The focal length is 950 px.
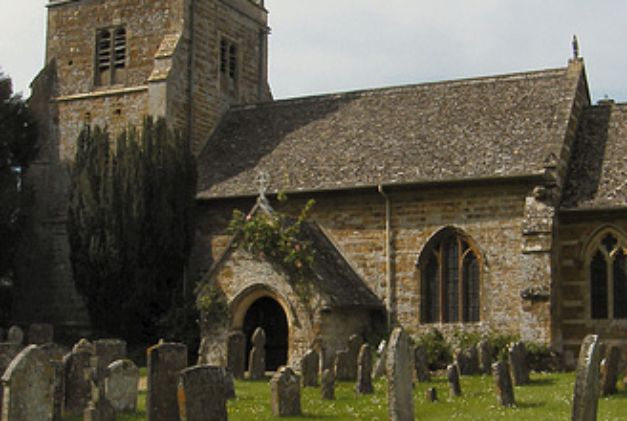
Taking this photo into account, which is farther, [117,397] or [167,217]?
[167,217]

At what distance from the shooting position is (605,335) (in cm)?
2407

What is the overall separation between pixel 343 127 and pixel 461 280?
680 cm

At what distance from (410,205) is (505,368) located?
1077 cm

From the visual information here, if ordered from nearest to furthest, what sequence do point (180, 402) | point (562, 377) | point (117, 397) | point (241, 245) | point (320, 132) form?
point (180, 402) → point (117, 397) → point (562, 377) → point (241, 245) → point (320, 132)

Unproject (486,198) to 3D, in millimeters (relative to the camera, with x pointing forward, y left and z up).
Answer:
(25106, -4584, 329)

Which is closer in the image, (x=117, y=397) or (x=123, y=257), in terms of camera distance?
(x=117, y=397)

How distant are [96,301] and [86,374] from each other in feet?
42.6

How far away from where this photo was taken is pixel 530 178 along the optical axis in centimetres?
2439

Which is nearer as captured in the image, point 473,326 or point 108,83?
point 473,326

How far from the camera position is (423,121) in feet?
92.9

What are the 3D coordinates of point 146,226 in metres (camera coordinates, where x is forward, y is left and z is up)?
(27.73, 4.79, -0.49)

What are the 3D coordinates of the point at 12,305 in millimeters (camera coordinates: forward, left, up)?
(31844, 9888, -3139)

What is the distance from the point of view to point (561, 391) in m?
17.5

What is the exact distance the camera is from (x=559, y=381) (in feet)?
64.6

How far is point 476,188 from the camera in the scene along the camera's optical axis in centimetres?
2522

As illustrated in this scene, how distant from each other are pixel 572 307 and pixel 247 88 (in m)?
15.3

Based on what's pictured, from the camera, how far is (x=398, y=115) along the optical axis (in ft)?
95.5

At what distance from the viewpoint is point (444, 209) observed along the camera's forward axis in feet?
83.8

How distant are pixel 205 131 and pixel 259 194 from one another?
6.30m

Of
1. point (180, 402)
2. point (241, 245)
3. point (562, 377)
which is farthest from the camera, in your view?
point (241, 245)

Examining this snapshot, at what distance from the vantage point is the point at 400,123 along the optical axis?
93.9 feet

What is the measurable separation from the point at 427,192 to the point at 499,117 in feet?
11.4
